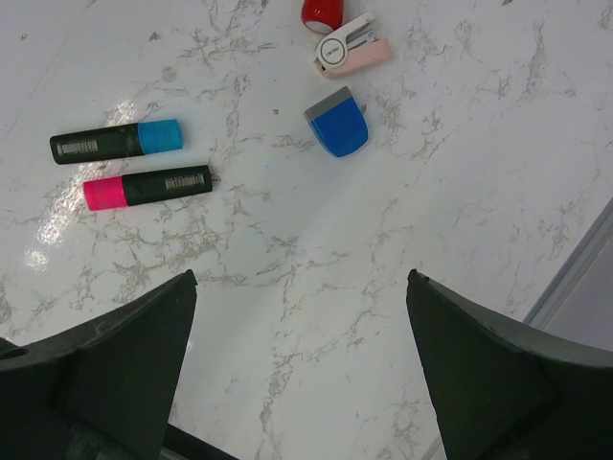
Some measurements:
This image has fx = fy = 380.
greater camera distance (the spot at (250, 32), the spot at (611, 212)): the spot at (611, 212)
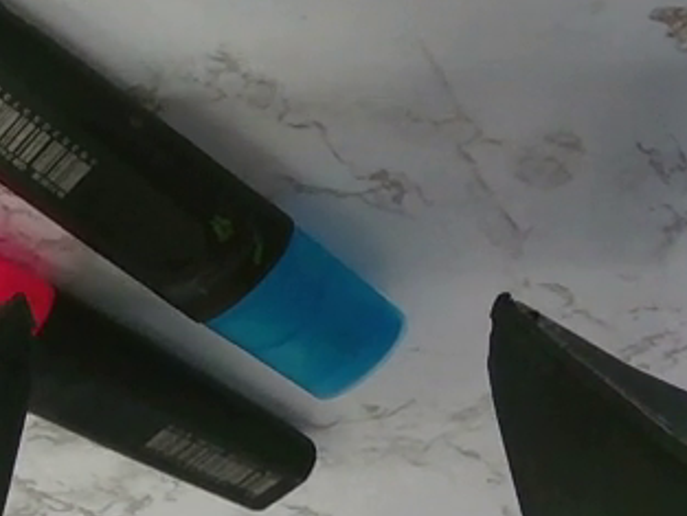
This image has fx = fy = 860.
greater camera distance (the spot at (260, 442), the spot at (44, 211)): the spot at (260, 442)
